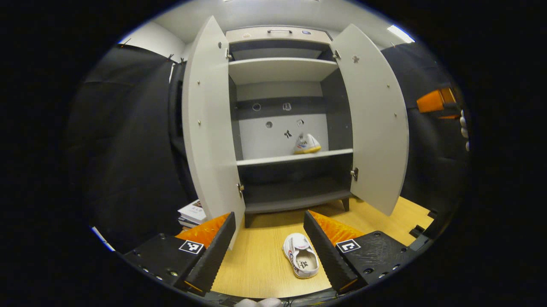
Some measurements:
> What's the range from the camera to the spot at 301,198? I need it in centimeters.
Around 53.0 centimetres.
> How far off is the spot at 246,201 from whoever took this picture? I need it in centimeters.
Around 56.3 centimetres.
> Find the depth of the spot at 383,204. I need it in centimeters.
Around 30.2 centimetres.
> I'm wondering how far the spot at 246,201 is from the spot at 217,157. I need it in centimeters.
Around 33.7 centimetres.
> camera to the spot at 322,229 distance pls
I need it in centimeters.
Around 10.1 centimetres.
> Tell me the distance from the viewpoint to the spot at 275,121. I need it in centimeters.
Around 72.2 centimetres.
